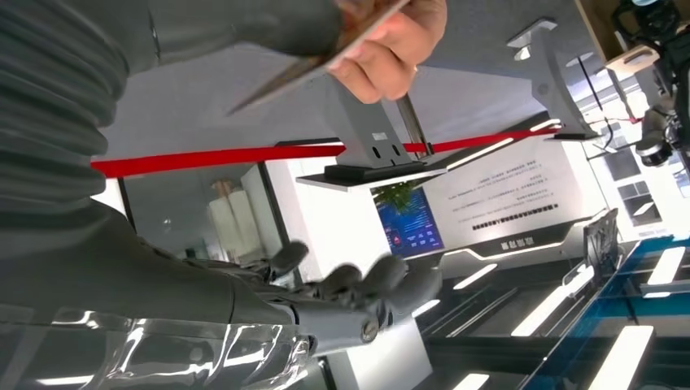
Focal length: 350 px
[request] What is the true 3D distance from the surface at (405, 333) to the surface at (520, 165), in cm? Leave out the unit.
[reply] 502.6
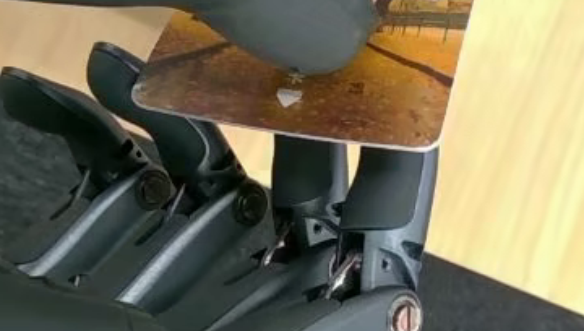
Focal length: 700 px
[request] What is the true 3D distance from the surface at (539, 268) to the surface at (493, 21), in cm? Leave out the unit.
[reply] 10.8
